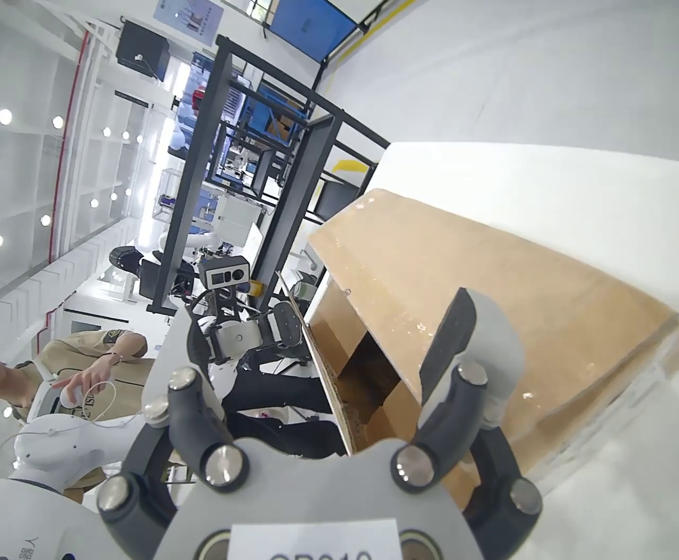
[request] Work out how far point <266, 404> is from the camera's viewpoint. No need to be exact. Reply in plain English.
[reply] The range from the camera to point <266, 404> is 1.0 m.
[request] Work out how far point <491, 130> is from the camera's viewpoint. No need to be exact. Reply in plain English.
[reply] The range from the camera to point <491, 130> is 1.1 m.
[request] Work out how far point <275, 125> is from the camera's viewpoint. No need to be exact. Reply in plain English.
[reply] The range from the camera to point <275, 125> is 3.4 m.
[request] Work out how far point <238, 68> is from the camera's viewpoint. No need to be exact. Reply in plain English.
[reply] The range from the camera to point <238, 68> is 3.2 m.
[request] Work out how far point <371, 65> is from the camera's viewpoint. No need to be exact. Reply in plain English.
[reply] The range from the camera to point <371, 65> is 2.4 m.
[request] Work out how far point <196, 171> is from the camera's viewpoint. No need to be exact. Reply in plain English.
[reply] The range from the camera to point <196, 171> is 0.7 m.
